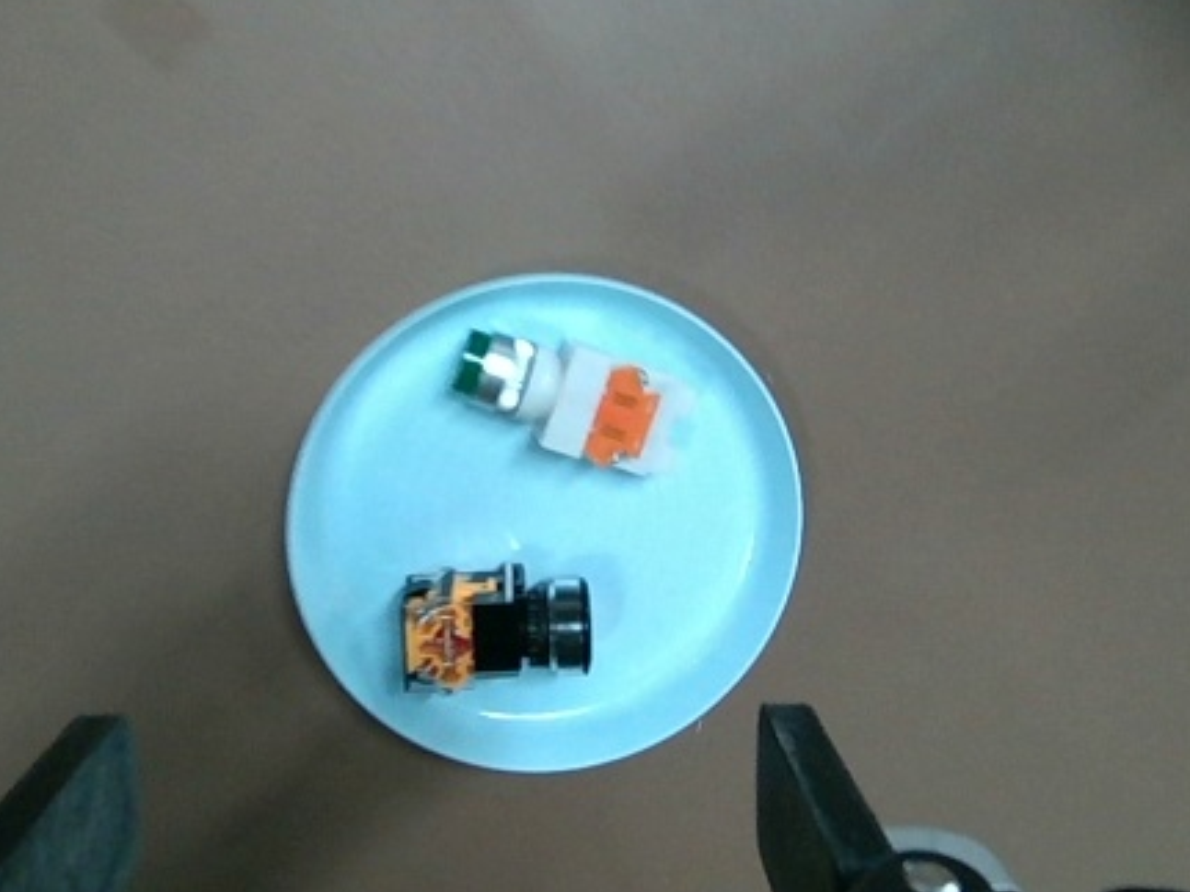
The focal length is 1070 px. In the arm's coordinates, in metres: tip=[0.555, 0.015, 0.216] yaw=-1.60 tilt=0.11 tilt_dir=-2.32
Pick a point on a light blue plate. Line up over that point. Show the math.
Light blue plate: at (415, 481)
Where the gripper would land: (442, 406)
Offset right in the image: about -0.010 m
Offset up in the image: about -0.027 m
Image right, in the arm's axes = (cos(yaw), sin(yaw)) = (cos(-1.60), sin(-1.60)) = (-0.029, -1.000)
Image up, in the arm's axes = (-sin(yaw), cos(yaw)) = (1.000, -0.029)
Move = offset right * image right + offset up * image up = -0.010 * (-0.029, -1.000) + (-0.027) * (1.000, -0.029) = (-0.027, 0.011) m
Target = tip + move = (0.555, 0.015) + (-0.027, 0.011) = (0.528, 0.026) m
Length of the move = sqrt((-0.027)^2 + 0.011^2) = 0.029 m
Lined up before moving (within 0.02 m)? 0.029 >= 0.02, so no
